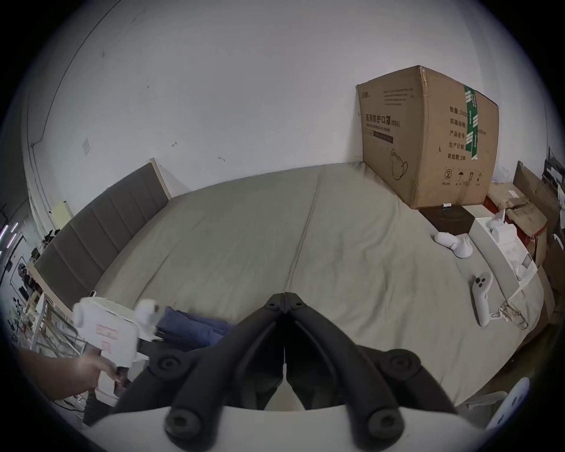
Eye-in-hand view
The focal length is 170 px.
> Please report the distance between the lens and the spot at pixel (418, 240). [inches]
14.6 inches.
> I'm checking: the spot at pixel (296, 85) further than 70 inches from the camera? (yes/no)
No.
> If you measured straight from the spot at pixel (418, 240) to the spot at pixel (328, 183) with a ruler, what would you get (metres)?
0.482 metres.
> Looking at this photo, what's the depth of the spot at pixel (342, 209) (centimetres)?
55.3 centimetres.
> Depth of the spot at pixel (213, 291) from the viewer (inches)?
15.1 inches.
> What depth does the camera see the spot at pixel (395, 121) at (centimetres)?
46.8 centimetres.
